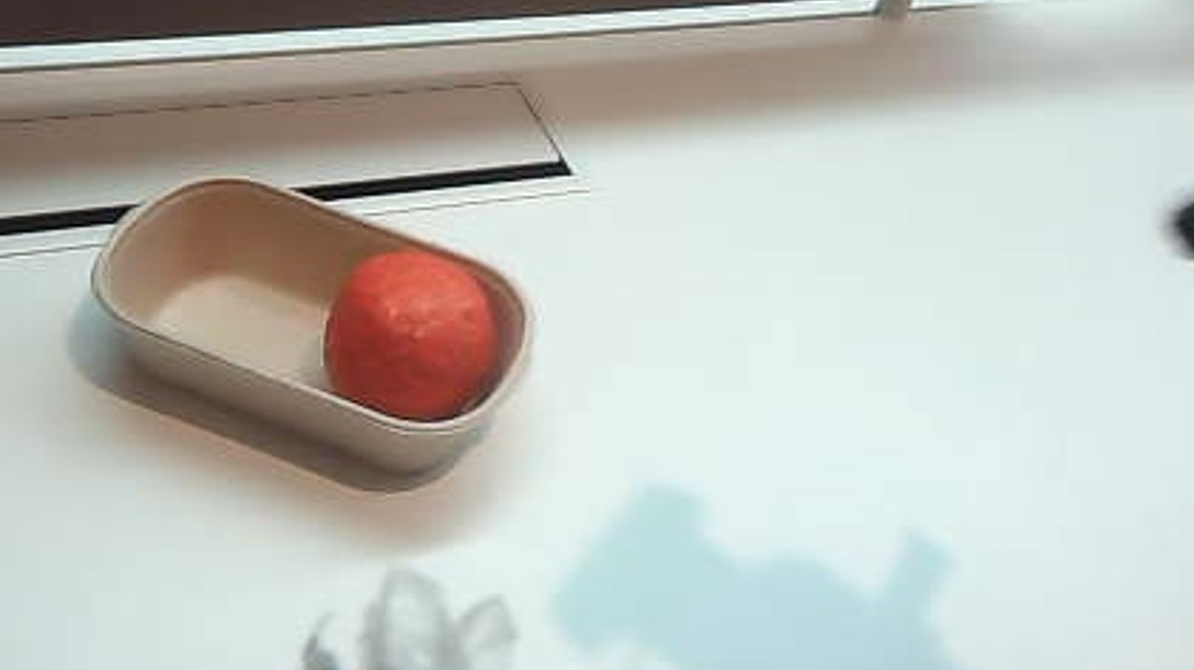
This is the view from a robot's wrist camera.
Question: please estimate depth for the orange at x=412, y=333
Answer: Around 52.1 cm.

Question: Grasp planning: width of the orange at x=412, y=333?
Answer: I'd put it at 7.1 cm.

